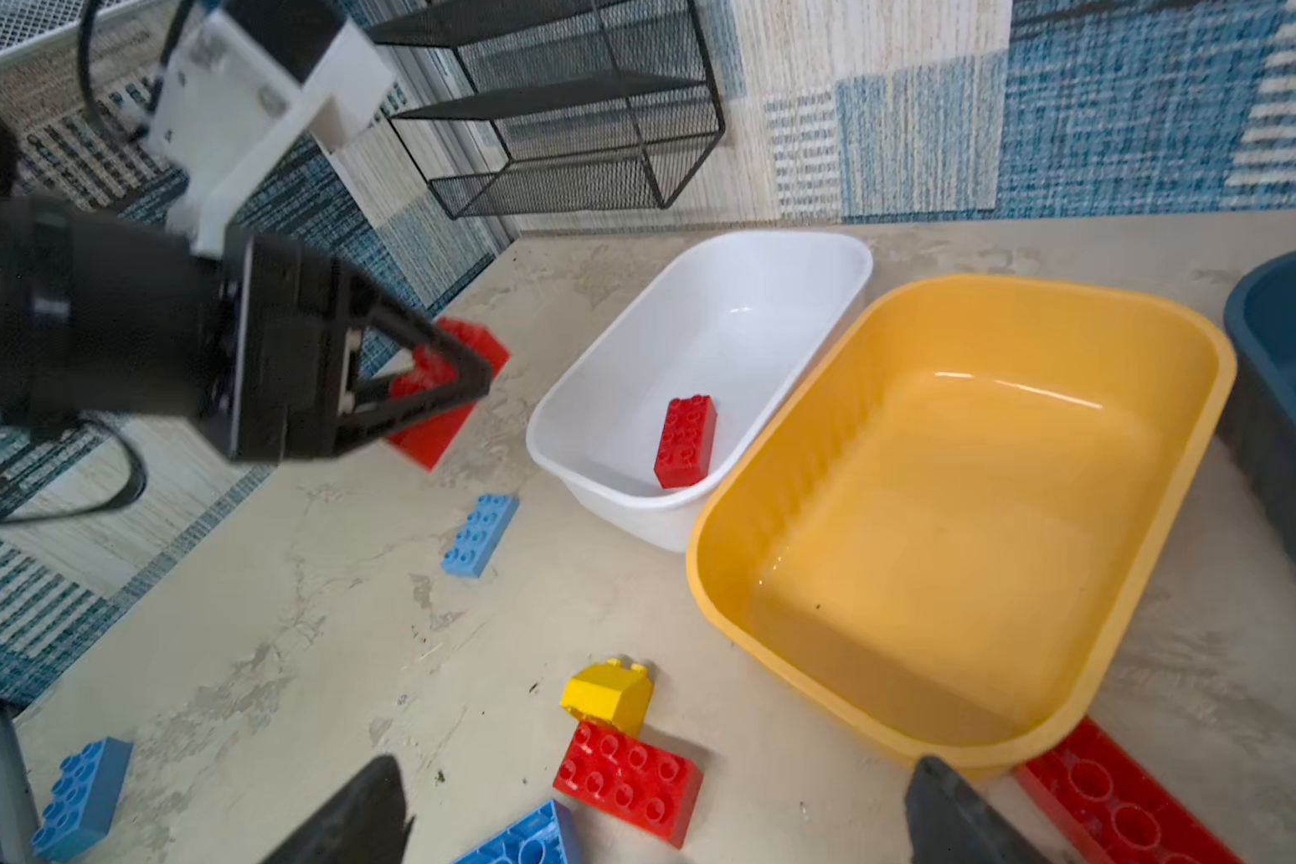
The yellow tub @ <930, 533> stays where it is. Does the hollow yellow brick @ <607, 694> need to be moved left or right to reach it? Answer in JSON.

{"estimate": "right"}

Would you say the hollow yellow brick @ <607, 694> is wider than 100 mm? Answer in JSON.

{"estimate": false}

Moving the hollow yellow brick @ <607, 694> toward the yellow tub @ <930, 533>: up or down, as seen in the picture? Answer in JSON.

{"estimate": "up"}

